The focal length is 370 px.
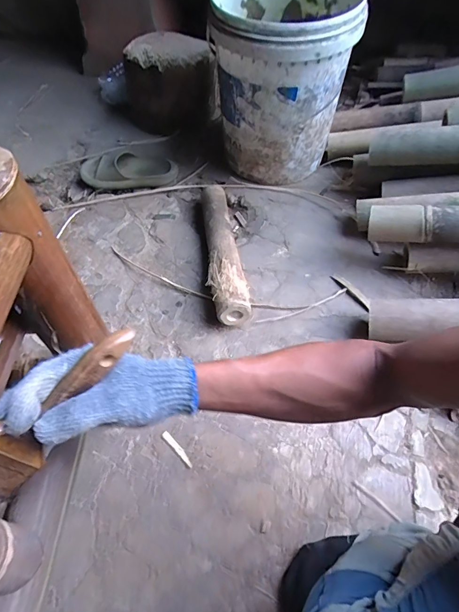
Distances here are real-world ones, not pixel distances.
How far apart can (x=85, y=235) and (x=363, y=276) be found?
64.3 centimetres

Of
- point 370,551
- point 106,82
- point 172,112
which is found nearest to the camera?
point 370,551

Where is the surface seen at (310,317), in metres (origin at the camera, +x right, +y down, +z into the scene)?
(0.161, 0.021, 0.742)

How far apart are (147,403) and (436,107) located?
0.962m

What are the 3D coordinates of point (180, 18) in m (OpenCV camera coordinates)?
(-0.157, -0.924, 1.153)

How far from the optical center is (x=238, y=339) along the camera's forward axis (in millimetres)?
727

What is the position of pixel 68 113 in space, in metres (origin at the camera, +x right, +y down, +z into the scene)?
(-0.479, -0.574, 1.079)

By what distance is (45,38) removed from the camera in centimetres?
129.7

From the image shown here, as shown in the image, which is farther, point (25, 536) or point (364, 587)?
point (25, 536)

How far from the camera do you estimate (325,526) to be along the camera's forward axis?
56.1 cm

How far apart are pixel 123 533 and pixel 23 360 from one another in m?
0.289

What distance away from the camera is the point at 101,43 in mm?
1104

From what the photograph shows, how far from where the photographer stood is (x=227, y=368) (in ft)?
1.188

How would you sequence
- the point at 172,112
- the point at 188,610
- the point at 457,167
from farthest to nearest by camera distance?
the point at 172,112 → the point at 457,167 → the point at 188,610

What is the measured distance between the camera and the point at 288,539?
55.2 centimetres

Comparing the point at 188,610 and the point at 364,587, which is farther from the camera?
the point at 188,610

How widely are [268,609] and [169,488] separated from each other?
0.200 m

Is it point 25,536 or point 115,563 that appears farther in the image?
point 115,563

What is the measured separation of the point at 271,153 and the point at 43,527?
78.1 cm

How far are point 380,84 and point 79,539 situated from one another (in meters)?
1.260

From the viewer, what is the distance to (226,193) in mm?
917

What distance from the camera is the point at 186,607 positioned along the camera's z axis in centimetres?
50.9

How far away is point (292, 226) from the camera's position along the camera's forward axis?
866mm
